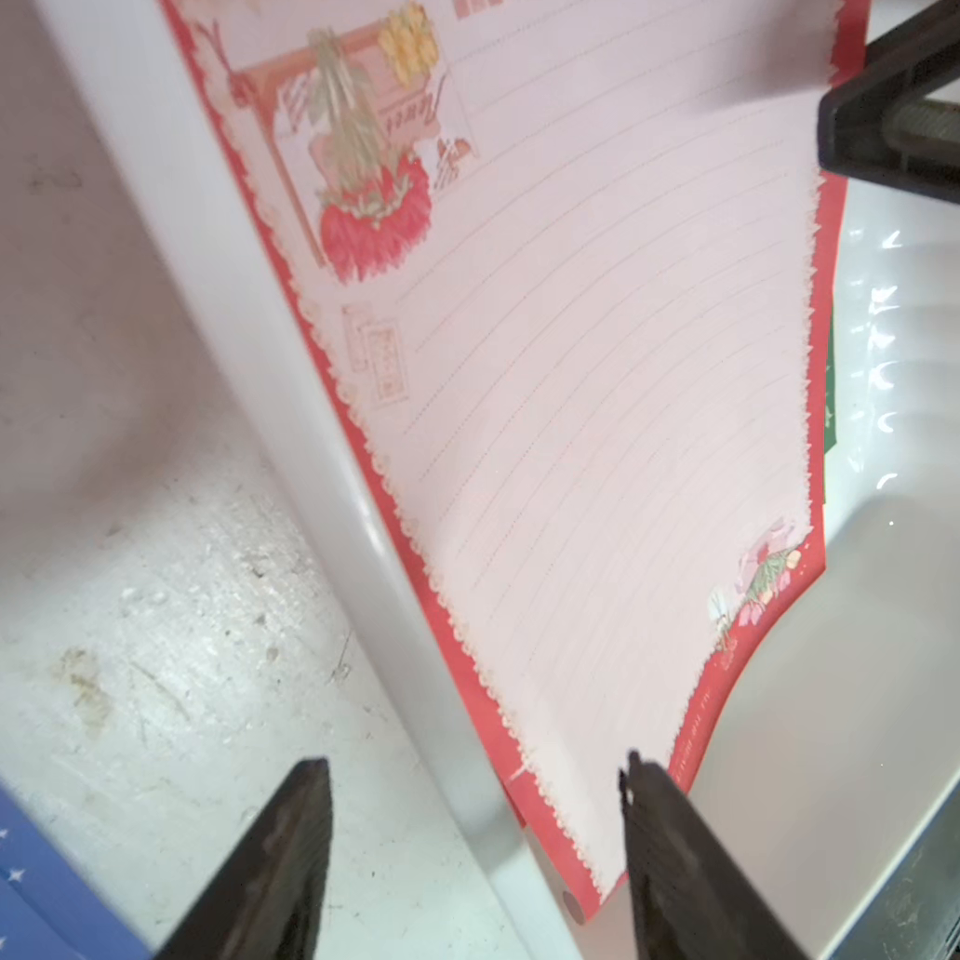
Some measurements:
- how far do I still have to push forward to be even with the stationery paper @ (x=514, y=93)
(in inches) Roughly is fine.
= 3
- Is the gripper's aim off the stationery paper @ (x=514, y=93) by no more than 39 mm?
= no
